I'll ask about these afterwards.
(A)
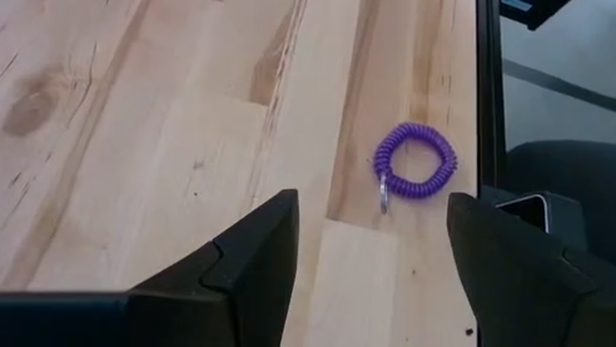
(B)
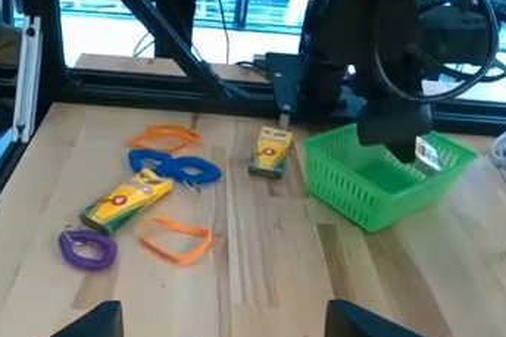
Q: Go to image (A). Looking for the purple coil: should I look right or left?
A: right
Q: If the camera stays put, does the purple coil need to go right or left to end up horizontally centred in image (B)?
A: right
